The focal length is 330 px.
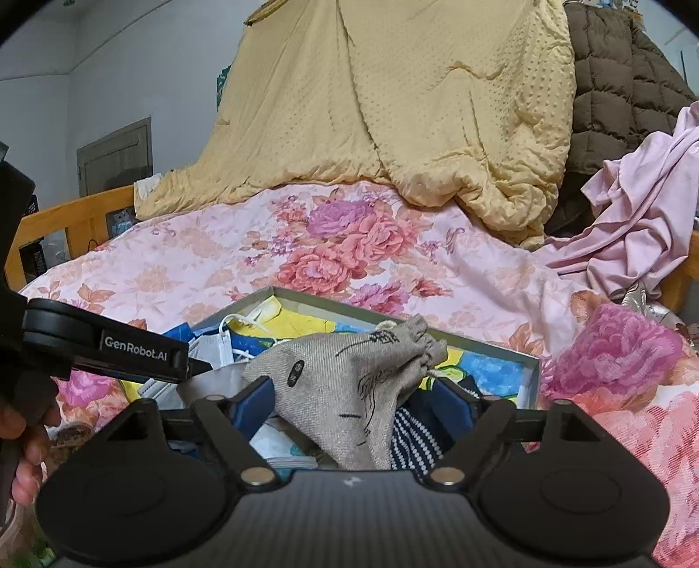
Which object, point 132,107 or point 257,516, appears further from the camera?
point 132,107

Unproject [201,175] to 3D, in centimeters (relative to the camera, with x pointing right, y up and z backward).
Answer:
(-47.7, 40.1, -88.0)

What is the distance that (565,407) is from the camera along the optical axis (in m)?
0.078

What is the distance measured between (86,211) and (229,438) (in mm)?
811

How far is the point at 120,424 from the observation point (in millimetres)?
66

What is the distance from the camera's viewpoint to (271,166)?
75.8cm

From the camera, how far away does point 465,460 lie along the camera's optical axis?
0.200ft

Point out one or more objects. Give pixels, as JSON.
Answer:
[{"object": "wooden bed rail", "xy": [66, 227]}, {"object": "pink cloth", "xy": [634, 219]}, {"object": "dark striped cloth", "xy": [415, 441]}, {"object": "brown padded coat", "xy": [621, 88]}, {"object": "beige drawstring pouch", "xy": [345, 376]}]

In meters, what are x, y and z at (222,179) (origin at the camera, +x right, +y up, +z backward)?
(-0.379, 0.355, -0.831)

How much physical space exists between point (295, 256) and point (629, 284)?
20.40 inches

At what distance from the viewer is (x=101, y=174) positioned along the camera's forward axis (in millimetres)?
1494

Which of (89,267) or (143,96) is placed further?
(143,96)

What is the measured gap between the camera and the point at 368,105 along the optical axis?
0.761 metres

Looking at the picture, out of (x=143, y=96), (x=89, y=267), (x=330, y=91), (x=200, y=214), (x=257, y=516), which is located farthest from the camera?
(x=143, y=96)

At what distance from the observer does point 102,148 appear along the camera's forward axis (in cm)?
140.7

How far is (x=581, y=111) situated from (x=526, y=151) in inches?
6.50

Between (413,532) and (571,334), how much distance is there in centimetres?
31.1

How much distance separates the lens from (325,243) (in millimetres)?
587
